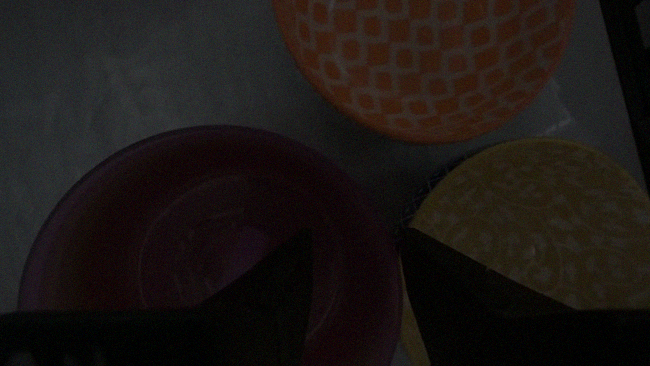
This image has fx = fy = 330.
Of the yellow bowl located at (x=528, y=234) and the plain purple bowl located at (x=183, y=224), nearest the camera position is the plain purple bowl.
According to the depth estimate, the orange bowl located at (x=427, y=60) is 17 cm from the camera.
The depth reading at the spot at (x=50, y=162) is 16 cm.
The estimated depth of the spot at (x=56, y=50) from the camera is 16 cm.
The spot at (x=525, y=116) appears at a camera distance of 19 cm.
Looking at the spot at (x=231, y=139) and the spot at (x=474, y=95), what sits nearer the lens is the spot at (x=231, y=139).
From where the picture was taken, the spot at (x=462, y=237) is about 18 cm away.
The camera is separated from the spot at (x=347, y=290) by 12 cm.
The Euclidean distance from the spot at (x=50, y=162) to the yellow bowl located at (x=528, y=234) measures 25 cm.
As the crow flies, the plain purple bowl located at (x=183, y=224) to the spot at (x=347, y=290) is 7 cm.
